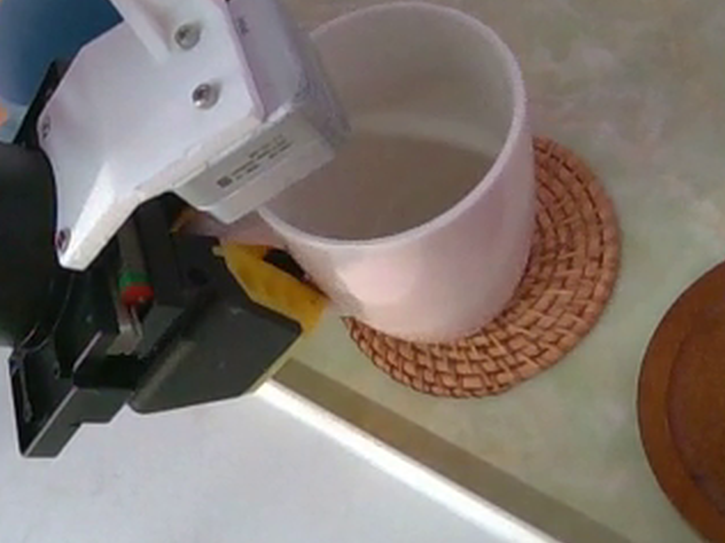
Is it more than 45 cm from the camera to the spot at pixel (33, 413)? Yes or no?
No
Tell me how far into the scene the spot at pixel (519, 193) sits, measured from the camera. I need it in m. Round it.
Around 0.26 m.
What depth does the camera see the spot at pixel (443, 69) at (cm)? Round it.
Roughly 27 cm from the viewpoint.
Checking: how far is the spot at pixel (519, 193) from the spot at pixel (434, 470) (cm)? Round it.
I'd say 11 cm.
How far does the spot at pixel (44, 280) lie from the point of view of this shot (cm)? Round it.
Roughly 22 cm.
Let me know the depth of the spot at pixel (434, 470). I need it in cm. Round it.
31 cm.
